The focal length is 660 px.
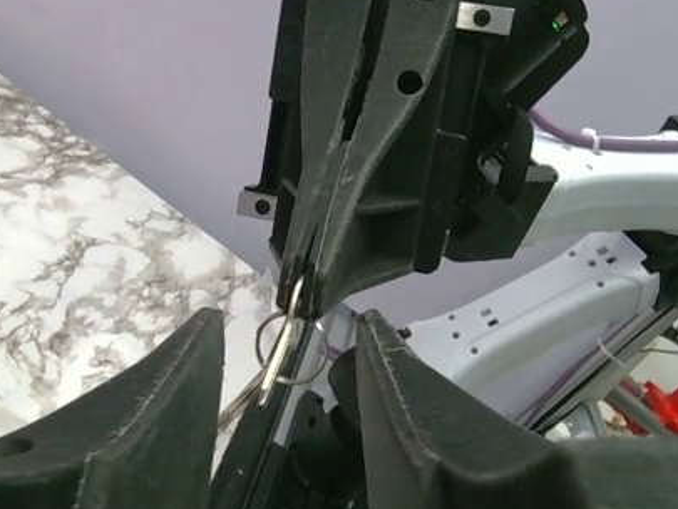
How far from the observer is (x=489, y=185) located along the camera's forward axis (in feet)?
1.07

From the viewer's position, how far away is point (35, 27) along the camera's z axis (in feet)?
2.46

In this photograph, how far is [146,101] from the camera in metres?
0.76

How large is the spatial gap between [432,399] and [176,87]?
2.363 ft

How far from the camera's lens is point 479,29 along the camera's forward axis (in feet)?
0.74

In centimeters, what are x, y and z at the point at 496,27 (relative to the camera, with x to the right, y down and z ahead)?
(5.4, -7.8, 22.5)

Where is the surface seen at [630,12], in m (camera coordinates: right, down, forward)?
(0.290, -0.241, 0.656)

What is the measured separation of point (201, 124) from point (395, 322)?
0.34m

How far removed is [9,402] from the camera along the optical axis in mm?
429

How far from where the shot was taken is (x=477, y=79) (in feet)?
0.77

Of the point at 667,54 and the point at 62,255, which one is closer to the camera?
the point at 62,255

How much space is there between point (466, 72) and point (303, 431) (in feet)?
1.39

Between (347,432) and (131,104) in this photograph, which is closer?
(347,432)

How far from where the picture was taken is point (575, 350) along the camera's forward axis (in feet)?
2.63

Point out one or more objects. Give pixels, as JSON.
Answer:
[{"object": "key", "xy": [277, 367]}]

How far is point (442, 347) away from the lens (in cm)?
50.0

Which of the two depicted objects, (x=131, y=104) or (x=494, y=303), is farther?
(x=131, y=104)

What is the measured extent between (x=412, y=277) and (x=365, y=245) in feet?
2.00
